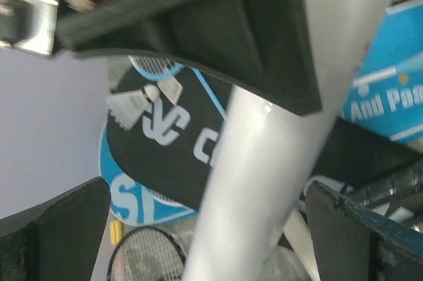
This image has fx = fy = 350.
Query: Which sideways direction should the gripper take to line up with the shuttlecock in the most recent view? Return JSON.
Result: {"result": "left"}
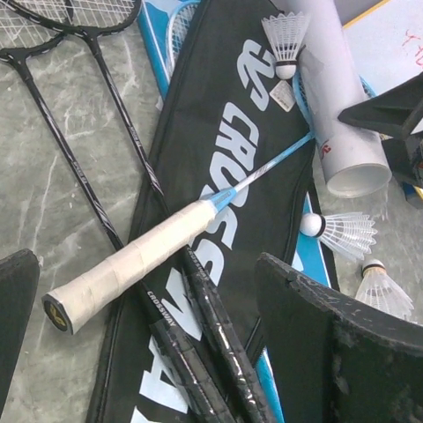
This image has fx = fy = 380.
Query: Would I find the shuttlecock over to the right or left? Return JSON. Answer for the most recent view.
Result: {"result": "right"}
